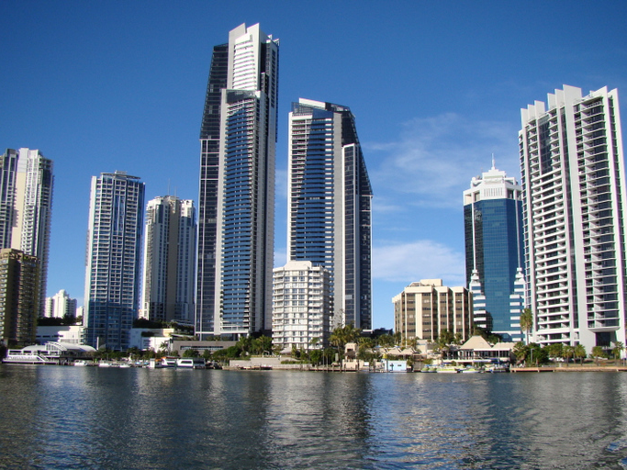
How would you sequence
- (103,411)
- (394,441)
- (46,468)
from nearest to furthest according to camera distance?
(46,468)
(394,441)
(103,411)

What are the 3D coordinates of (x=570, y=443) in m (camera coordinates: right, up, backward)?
(19.32, -15.72, -44.99)

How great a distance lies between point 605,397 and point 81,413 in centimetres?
6497

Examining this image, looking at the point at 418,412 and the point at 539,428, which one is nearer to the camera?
the point at 539,428

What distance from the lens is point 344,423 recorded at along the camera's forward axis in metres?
56.7

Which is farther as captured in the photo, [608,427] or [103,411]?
[103,411]

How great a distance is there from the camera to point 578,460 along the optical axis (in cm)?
3954

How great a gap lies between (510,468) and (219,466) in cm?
1839

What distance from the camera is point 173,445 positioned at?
45522 millimetres

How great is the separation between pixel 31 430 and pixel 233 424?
57.1ft

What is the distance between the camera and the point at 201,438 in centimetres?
4847

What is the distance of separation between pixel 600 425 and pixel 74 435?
45586 millimetres

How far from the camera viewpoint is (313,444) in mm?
45587

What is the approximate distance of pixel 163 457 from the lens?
41237 millimetres

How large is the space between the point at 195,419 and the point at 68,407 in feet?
67.2

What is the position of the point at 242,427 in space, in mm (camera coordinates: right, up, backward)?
(-6380, -17414, -54442)

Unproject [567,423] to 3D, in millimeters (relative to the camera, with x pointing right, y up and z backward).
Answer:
(23200, -17239, -54599)

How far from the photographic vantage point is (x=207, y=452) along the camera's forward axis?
141 feet

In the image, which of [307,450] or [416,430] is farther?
[416,430]

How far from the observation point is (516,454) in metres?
41.6

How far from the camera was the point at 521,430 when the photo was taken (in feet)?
170

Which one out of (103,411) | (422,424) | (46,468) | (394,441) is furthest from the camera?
(103,411)

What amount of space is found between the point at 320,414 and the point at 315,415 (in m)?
1.04
